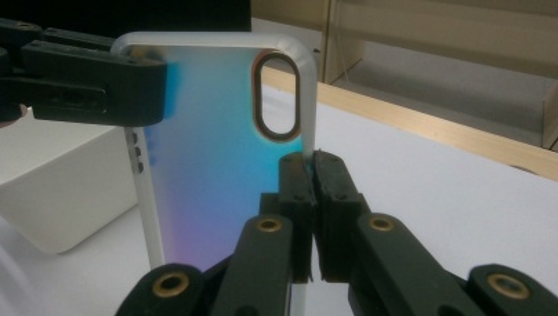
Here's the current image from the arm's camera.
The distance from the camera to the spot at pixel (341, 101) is 49.8 cm.
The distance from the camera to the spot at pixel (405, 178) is 33.4 cm.
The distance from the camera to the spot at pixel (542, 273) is 25.0 cm.
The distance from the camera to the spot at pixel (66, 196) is 23.9 cm.
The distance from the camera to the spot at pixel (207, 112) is 11.3 cm.
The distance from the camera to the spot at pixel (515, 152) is 38.8 cm.
